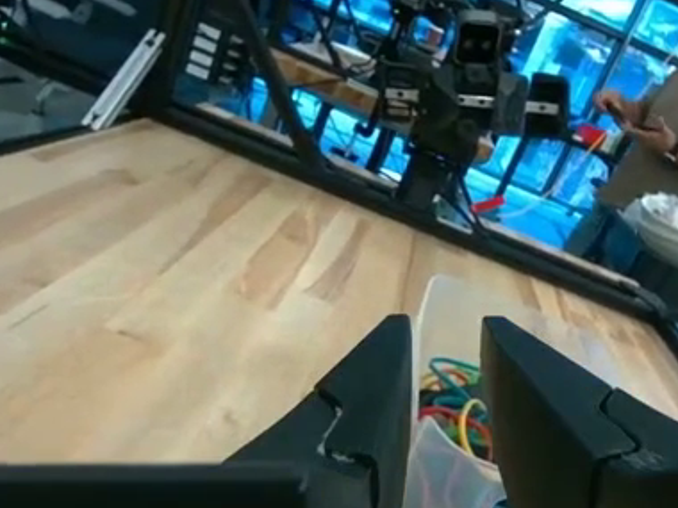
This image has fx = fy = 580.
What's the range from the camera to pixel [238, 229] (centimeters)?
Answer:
~56.4 cm
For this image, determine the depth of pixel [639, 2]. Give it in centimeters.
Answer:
~368.9 cm
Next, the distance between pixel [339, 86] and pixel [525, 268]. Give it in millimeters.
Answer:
~1157 mm
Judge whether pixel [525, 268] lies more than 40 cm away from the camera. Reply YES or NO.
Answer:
YES
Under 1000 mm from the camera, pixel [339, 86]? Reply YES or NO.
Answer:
NO
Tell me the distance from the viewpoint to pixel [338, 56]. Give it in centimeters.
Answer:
~206.3 cm
